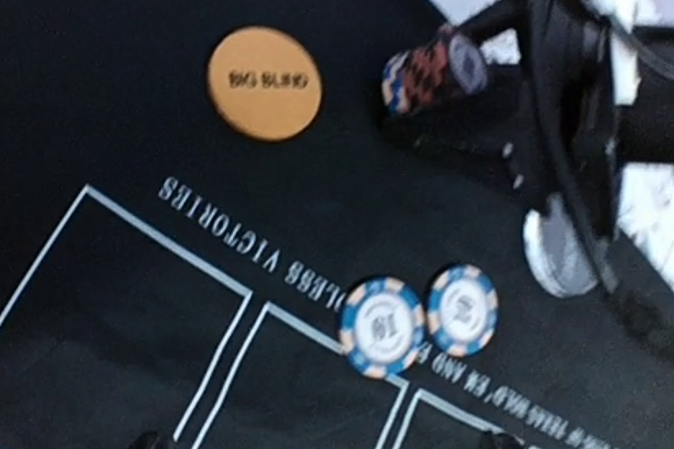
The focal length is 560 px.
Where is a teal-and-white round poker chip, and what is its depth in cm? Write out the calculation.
Pixel: (463, 300)
Edges: (463, 266), (463, 356)
Size in the image = 356 − 266 = 90 px
Real size ≈ 4.1 cm
Distance from the camera = focal length × real size ÷ size in the image = 560 × 4.1 ÷ 90 = 25.5 cm
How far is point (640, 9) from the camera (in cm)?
43.7
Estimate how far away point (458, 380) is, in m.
0.23
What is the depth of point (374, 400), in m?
0.21
